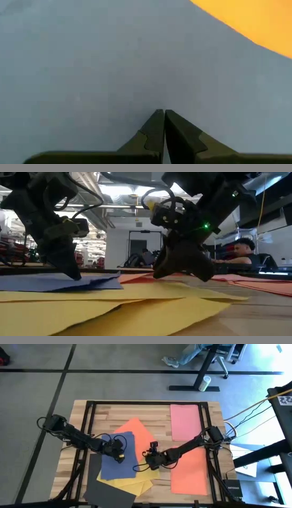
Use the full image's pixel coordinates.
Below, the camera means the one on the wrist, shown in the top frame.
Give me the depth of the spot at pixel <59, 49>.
0.110 m.
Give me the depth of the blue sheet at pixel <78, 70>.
0.110 m.
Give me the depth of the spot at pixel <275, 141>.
0.130 m.
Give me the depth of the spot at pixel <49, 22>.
0.113 m.
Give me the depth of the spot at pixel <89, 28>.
0.117 m.
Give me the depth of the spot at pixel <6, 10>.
0.109 m.
